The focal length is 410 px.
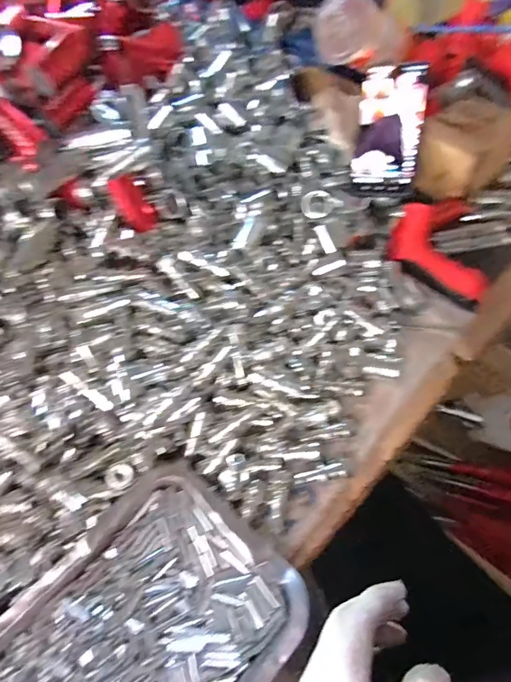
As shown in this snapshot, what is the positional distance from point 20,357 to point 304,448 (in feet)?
0.898

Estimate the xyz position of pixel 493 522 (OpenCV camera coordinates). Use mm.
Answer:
(450, 343, 783)

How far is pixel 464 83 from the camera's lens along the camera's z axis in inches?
19.73

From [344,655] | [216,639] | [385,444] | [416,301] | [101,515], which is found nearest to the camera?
[344,655]

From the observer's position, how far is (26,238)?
0.413m

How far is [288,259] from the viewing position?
1.552 feet

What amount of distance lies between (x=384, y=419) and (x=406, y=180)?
284mm

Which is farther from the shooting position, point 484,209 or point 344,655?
point 484,209

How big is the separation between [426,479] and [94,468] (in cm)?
71.8

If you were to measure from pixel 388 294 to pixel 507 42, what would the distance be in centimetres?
34.2

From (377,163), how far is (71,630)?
0.562 meters

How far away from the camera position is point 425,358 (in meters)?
0.438

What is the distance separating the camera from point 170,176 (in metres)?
0.476

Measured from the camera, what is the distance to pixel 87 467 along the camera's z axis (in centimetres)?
37.4

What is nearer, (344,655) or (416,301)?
(344,655)

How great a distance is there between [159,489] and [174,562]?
2.43 inches

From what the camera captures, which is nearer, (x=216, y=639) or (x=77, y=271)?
(x=216, y=639)

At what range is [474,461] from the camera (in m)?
0.903

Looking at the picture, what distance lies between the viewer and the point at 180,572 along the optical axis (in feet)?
1.161

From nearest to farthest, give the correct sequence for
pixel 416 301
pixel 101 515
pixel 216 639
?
pixel 216 639, pixel 101 515, pixel 416 301

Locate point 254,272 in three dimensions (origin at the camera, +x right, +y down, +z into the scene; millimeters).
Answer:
(-1, -72, 435)

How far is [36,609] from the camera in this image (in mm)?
333

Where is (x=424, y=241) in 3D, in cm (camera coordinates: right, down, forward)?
(19.3, -11.3, 47.2)
